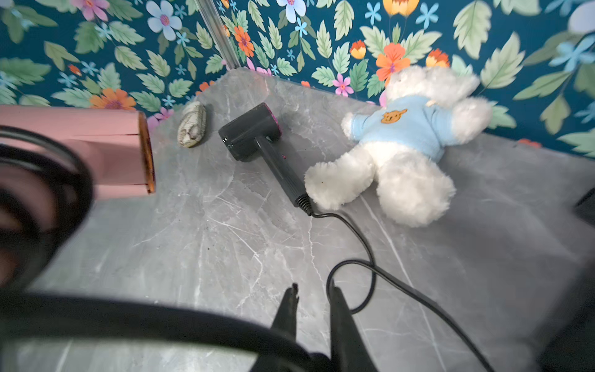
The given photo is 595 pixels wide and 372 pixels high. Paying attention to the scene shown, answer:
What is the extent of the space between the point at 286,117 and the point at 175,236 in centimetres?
34.2

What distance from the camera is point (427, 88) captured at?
1.029 ft

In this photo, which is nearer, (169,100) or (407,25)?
(407,25)

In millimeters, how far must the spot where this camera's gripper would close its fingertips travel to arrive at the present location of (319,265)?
218

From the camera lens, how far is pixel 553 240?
26.1cm

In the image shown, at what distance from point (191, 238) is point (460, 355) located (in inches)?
16.10

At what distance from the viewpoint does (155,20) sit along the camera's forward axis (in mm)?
591

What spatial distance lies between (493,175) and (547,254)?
11.5cm

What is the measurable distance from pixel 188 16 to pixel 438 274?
0.879 m

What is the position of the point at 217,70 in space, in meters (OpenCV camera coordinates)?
(-0.329, -0.379, 0.764)

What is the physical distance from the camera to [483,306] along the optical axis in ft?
0.784

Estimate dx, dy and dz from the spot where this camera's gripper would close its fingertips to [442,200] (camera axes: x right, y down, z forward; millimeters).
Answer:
(126, -34, 99)

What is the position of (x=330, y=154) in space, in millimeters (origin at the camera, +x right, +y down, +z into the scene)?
(48, -50, 424)

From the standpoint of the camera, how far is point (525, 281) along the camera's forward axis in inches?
9.60

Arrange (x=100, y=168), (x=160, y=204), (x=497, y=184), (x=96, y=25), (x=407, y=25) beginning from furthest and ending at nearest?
(x=96, y=25) > (x=160, y=204) > (x=407, y=25) > (x=497, y=184) > (x=100, y=168)

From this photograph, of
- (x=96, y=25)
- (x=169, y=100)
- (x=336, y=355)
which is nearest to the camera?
(x=336, y=355)

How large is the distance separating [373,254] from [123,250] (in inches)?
17.89

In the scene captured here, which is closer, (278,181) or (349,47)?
(278,181)

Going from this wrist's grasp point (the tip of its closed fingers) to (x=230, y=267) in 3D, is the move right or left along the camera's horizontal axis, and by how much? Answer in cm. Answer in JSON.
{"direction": "left", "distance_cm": 12.2}

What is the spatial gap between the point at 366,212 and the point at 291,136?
244 millimetres

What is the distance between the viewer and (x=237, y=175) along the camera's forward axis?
44.6cm

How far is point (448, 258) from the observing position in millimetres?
274

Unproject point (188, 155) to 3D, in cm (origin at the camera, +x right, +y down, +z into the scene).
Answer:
(-29.8, -6.0, 52.3)

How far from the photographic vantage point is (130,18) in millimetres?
554

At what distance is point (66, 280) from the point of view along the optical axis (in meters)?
0.384

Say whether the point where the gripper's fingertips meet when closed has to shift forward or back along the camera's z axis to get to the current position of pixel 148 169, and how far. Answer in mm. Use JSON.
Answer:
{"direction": "forward", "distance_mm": 95}

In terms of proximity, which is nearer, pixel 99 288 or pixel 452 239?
pixel 452 239
